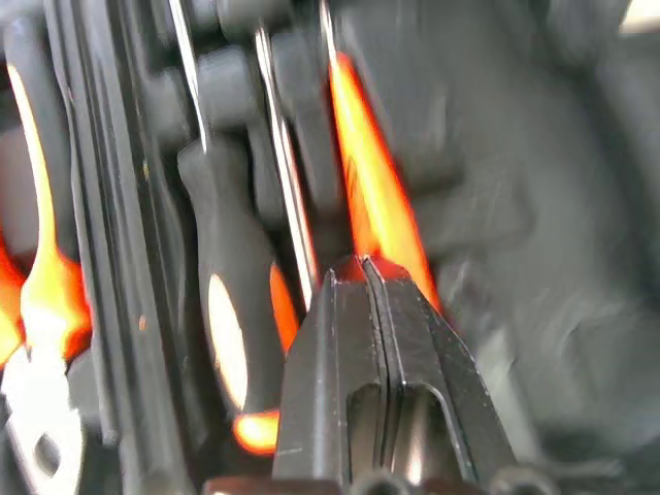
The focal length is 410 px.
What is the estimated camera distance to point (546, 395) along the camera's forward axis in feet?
0.321

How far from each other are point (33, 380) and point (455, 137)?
13.2cm

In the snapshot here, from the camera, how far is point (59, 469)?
4.07 inches

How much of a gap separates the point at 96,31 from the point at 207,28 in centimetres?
3.5

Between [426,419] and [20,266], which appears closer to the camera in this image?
[426,419]

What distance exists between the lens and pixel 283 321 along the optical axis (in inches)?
3.81

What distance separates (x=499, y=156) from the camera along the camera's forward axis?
0.365 ft

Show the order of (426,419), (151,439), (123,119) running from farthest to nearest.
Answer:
1. (123,119)
2. (151,439)
3. (426,419)

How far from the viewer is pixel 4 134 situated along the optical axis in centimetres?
12.3

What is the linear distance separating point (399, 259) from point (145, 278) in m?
0.070

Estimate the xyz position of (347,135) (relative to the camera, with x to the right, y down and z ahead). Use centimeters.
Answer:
(0.5, -3.1, 11.0)

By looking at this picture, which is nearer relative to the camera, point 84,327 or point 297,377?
point 297,377

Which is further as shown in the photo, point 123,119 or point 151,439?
point 123,119

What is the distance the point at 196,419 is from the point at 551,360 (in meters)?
0.088

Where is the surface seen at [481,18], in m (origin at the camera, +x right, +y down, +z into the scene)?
(0.043, -0.066, 0.114)

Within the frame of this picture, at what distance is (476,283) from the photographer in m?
0.104

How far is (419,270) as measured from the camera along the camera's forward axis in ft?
0.383

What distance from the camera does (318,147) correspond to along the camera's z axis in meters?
0.111

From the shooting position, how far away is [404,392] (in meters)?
0.063

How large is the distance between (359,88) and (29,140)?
9.8 centimetres

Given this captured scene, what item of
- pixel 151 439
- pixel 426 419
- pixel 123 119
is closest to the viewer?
pixel 426 419

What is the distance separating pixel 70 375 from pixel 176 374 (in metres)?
0.030

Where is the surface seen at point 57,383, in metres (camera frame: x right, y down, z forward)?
(-0.072, 0.035, 0.106)
